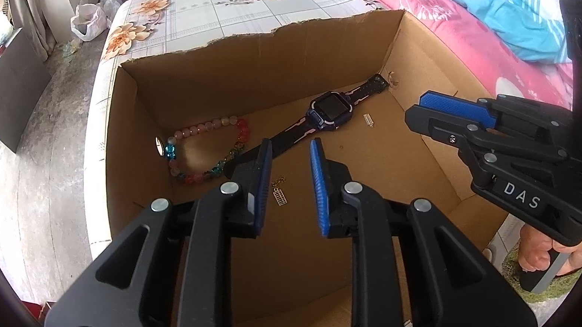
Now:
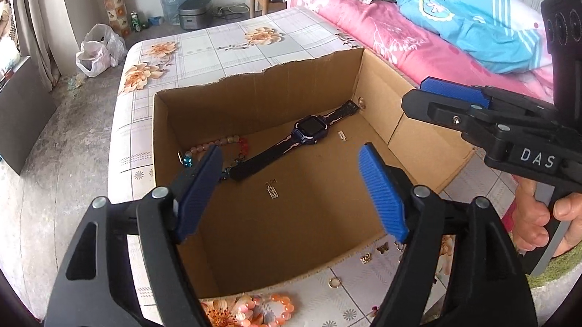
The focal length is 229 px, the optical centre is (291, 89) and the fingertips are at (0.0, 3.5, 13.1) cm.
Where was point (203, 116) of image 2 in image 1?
[188, 93]
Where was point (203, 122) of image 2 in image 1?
[188, 100]
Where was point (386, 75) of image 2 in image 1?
[430, 45]
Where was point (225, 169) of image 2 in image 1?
[218, 163]
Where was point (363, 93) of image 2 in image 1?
[396, 66]
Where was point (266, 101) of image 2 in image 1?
[274, 72]
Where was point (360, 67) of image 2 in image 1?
[396, 33]
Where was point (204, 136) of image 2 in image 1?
[191, 117]
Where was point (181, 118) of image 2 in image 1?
[158, 94]
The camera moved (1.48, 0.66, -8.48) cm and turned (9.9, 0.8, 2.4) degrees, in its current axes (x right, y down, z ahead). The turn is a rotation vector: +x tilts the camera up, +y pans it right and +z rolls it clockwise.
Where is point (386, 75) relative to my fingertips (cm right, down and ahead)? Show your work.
Same point in image 1: (430, 45)
Lens distortion: too large to triangulate
Depth by eye: about 30.1 cm
Right of the camera: about 13.3 cm
Down from the camera: about -2.0 cm
From the fingertips = (right, down, depth) - fingertips = (13.3, -2.0, 30.1) - (0.0, 3.5, 13.1) = (13.3, -5.5, 17.0) cm
Is that point where the fingertips would close? no
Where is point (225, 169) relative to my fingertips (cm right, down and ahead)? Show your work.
Same point in image 1: (218, 163)
Lens distortion: small
Corrected for the turn = (218, 163) rotated by (-9.9, -0.8, -2.4) degrees = (213, 214)
Shift in y = 214 - 169 = 45 px
Pixels from centre = 214 - 89 = 125 px
Depth = (focal length * move down - pixels from centre * move ahead) / shift = (229 * 0.66 - 125 * (-8.48)) / 45 = (151.14 - (-1060)) / 45 = 1211.14 / 45 = 26.9 cm
Right of the camera: about -8.4 cm
Down from the camera: about 10.2 cm
From the fingertips = (right, down, depth) - fingertips = (-8.4, 10.2, 26.9) - (0.0, 3.5, 13.1) = (-8.4, 6.7, 13.8) cm
Is that point where the fingertips would close? no
